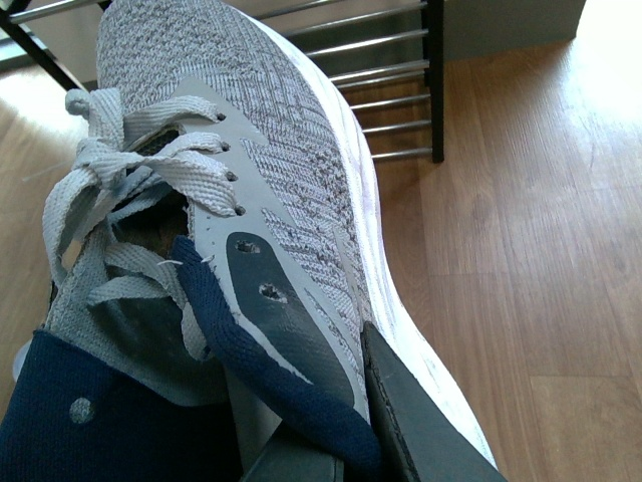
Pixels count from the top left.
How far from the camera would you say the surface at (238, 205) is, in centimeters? 9.2 cm
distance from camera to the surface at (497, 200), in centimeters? 60.0 cm
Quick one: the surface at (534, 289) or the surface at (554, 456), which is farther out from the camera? the surface at (534, 289)
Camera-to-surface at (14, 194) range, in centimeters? 90.1 cm
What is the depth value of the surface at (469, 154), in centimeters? 64.9 cm
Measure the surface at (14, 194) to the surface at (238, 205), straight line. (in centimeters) 106.2 cm
